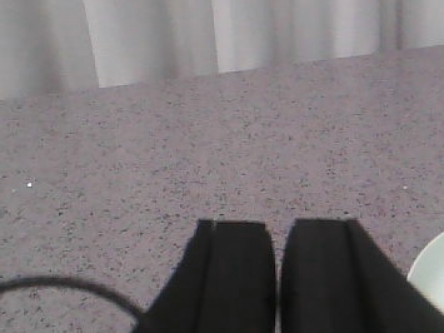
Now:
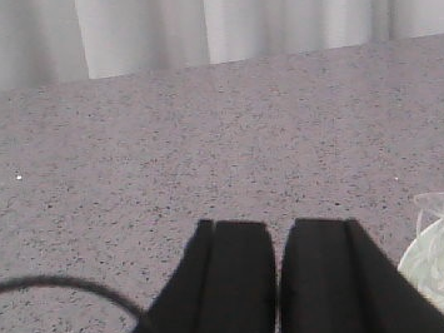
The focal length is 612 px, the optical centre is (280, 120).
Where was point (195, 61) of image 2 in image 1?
[204, 70]
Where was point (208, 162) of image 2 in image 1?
[217, 170]
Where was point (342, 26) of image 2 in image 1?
[350, 36]
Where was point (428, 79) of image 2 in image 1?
[436, 89]
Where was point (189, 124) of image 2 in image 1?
[198, 132]
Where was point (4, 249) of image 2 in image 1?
[15, 255]
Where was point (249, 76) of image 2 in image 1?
[258, 85]
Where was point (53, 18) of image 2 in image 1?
[64, 27]
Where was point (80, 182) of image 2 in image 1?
[90, 189]
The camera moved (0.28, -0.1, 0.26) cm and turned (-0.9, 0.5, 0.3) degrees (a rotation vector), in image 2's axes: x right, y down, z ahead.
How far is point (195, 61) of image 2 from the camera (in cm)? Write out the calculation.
Match in image 1: (204, 70)
Lens distortion: small
With the camera's turn undone = (204, 70) rotated by (0.9, -0.5, -0.3) degrees = (198, 61)
Parallax in x = 198 - 195 = 3 px, too small to triangulate
Estimated depth ≈ 68.6 cm
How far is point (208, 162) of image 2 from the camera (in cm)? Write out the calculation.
Match in image 1: (217, 170)
Lens distortion: small
With the camera's turn undone = (217, 170) rotated by (0.9, -0.5, -0.3) degrees = (212, 161)
Parallax in x = 212 - 208 = 4 px, too small to triangulate
Estimated depth ≈ 48.9 cm
